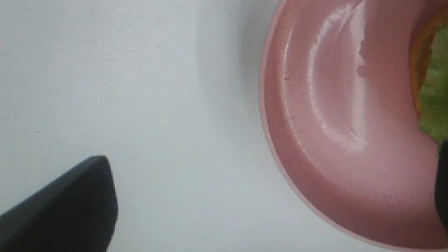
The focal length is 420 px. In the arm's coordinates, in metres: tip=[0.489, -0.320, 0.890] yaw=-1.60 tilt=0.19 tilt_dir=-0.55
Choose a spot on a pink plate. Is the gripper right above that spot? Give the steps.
Pink plate: pixel (333, 94)
Where the gripper would land: (242, 83)
Offset right in the picture ~ 0.054 m
Offset up in the picture ~ -0.007 m
Picture right, in the arm's axes = (cos(yaw), sin(yaw)) = (cos(-1.60), sin(-1.60)) = (-0.029, -1.000)
Picture up, in the arm's axes = (-sin(yaw), cos(yaw)) = (1.000, -0.029)
Move = offset right * picture right + offset up * picture up = 0.054 * (-0.029, -1.000) + (-0.007) * (1.000, -0.029) = (-0.009, -0.054) m
Target = tip + move = (0.489, -0.320) + (-0.009, -0.054) = (0.480, -0.374) m
Length of the move = sqrt((-0.009)**2 + (-0.054)**2) = 0.055 m
Lined up (within 0.02 m)? 0.055 >= 0.02, so no
